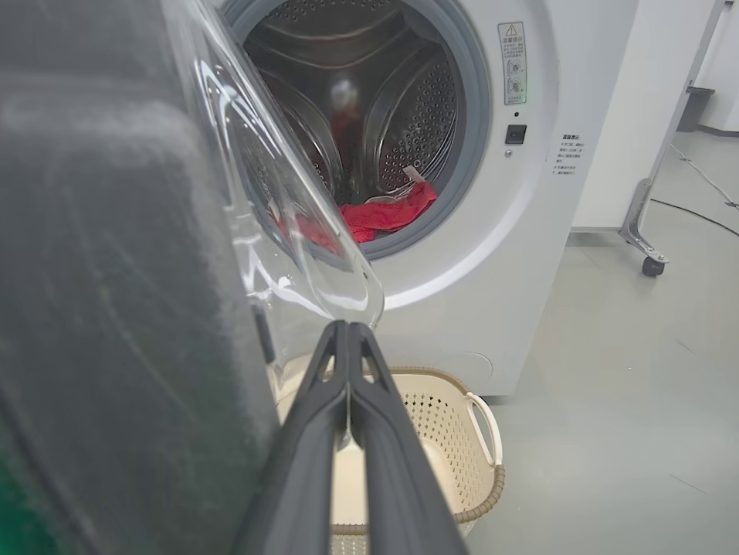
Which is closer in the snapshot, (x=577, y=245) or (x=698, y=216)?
(x=577, y=245)

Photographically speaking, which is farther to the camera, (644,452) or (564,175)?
(644,452)

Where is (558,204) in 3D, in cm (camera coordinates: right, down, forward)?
(22.4, -8.6, 45.8)

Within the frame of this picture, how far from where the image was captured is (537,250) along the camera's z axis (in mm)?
490

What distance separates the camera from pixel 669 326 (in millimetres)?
872

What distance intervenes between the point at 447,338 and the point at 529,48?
36.8 centimetres

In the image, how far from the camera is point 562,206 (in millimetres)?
460

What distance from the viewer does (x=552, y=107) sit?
0.409 m

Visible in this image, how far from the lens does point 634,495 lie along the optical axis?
53.0 centimetres

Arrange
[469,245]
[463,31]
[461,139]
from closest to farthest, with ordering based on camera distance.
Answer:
[463,31] → [461,139] → [469,245]

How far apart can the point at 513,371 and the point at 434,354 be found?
143 millimetres

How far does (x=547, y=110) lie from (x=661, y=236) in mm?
1164

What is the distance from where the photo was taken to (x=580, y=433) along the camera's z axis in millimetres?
621

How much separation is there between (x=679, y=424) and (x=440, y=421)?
0.438m

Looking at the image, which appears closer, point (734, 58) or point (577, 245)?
point (577, 245)

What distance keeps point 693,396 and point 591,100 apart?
626 mm

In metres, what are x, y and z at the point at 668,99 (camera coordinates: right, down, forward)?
(0.733, -0.437, 0.942)

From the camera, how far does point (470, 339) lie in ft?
1.855

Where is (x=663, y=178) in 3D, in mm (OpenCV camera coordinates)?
(1365, -457, 1782)

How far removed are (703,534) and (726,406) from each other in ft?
0.983

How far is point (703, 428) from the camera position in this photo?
632 millimetres

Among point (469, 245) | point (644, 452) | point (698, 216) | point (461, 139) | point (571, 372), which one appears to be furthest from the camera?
point (698, 216)

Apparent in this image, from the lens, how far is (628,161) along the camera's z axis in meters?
1.033
